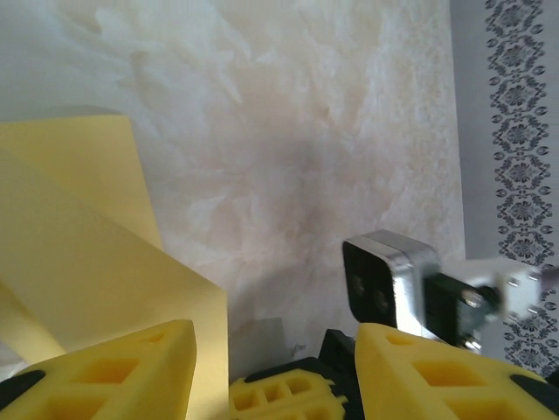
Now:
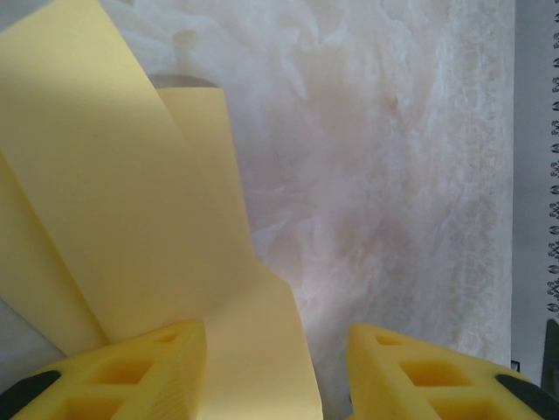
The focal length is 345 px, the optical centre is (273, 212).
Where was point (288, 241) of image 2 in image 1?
[228, 212]
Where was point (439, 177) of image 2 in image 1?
[376, 174]
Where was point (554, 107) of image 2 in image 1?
[493, 120]
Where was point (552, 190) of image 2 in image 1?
[496, 193]
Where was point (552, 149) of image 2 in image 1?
[495, 157]
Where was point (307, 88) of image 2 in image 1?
[242, 95]
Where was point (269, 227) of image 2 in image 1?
[210, 199]
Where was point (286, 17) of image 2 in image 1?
[222, 42]
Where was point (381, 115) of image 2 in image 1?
[312, 119]
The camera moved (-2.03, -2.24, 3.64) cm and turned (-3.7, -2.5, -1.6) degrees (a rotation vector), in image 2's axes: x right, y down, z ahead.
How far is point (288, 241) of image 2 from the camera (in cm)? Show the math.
Same point in image 1: (228, 212)
Lens distortion: small
Without the rotation = (228, 212) rotated by (3.7, 2.5, 1.6) degrees = (243, 189)
Shift in y = 189 - 241 = -52 px
Pixels from centre = 189 - 212 = -23 px
Depth = (focal length * move down - pixels from centre * move ahead) / shift = (345 * (-2.24) - (-23) * 3.64) / (-52) = (-772.8 - (-83.72)) / (-52) = -689.08 / (-52) = 13.3 cm
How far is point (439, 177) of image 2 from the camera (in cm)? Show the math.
Same point in image 1: (376, 174)
Lens distortion: small
Without the rotation = (376, 174) rotated by (3.7, 2.5, 1.6) degrees = (395, 154)
Shift in x = 395 - 439 = -44 px
Pixels from centre = 395 - 273 = 122 px
Depth = (focal length * move right - pixels from centre * move ahead) / shift = (345 * (-2.03) - 122 * 3.64) / (-44) = (-700.35 - 444.08) / (-44) = -1144.43 / (-44) = 26.0 cm
